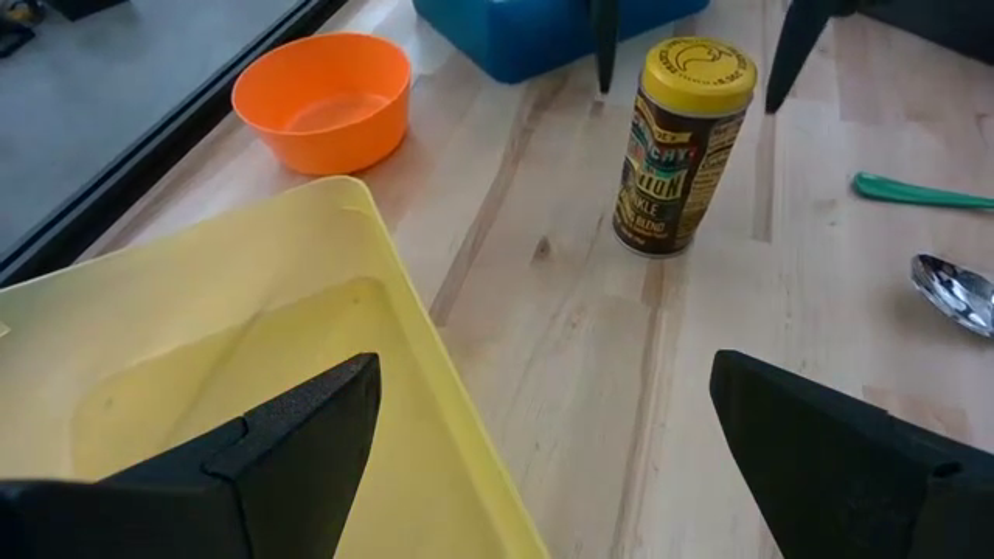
what's the forward distance to the orange bowl located at (319, 95) from the fingertips along the gripper's pointing direction
A: 12.4 in
B: 1.2 in
C: 2.7 in
D: 5.7 in
A
If I wanted my jaws lined up with the yellow container located at (163, 334), how far would I slide sideways?
A: right 7.4 in
B: left 7.4 in
B
Does the orange bowl located at (319, 95) appear on the left or right relative to the tool tip?
A: left
B: right
A
how far ahead along the gripper direction is the yellow container located at (163, 334)
A: 10.5 in
B: 2.9 in
C: 5.5 in
D: 20.0 in
C
